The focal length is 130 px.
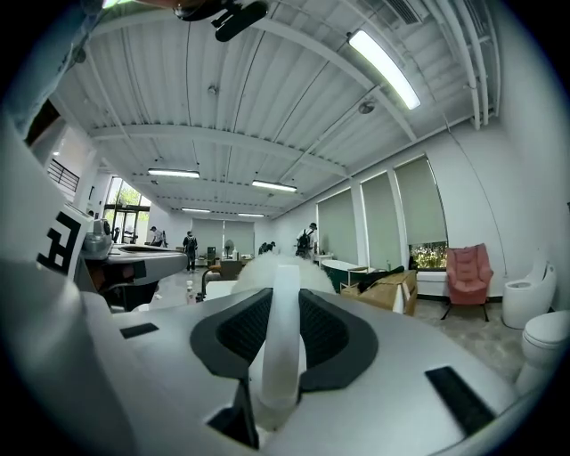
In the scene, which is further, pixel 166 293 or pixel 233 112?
pixel 166 293

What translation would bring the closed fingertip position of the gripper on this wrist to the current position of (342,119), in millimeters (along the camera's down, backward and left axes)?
(-1366, -1310, -792)

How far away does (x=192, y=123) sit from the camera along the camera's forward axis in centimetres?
155.3

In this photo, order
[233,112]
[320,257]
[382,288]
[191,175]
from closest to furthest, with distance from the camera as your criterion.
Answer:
[382,288] → [233,112] → [191,175] → [320,257]

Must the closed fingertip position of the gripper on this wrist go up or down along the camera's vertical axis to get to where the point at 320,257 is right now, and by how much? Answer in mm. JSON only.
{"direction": "down", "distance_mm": 919}

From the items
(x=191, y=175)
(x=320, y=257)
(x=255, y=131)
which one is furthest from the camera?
(x=320, y=257)

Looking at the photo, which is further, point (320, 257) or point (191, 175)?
point (320, 257)

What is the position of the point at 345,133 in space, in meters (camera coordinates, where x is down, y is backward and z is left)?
(-1.456, -1.884, -1.050)

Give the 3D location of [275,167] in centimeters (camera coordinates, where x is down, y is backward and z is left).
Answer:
(-121.4, -298.3, 16.0)

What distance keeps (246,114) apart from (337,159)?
2019mm

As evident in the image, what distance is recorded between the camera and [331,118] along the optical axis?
164.9 centimetres

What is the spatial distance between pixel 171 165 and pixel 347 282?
169.86 inches

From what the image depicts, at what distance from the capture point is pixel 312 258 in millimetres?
3331

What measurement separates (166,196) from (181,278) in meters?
3.029

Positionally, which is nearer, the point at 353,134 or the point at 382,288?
the point at 382,288

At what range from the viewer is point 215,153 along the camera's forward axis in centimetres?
235.1

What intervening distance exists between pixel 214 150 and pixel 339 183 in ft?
10.385

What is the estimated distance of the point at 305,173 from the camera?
319.2cm

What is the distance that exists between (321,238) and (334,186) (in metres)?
1.595

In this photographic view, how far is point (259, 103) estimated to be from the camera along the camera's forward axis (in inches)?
55.95

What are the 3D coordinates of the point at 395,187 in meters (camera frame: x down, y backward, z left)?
(-0.641, -2.126, -2.237)

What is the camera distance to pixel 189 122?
4.973 feet

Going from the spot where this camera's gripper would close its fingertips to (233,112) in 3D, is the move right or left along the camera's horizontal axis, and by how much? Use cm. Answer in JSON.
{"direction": "left", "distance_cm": 67.8}

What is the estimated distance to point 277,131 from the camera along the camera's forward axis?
1942 mm

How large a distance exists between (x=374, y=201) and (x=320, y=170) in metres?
1.444

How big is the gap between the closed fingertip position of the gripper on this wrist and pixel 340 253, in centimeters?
363.2

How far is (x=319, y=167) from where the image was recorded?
263.1 centimetres
